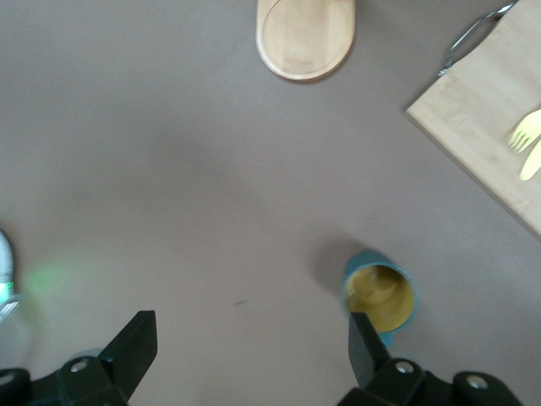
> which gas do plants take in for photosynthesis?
Carbon dioxide
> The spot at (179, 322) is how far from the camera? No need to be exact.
517 mm
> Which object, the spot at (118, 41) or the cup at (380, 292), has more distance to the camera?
The spot at (118, 41)
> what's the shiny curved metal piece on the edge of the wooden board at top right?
It's a metal handle attached to the board.
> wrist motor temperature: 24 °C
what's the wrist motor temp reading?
24 °C
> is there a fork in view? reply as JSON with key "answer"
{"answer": "yes"}
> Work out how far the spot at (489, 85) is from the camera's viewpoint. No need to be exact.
407 mm
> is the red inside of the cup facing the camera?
The inside is yellow, not red.
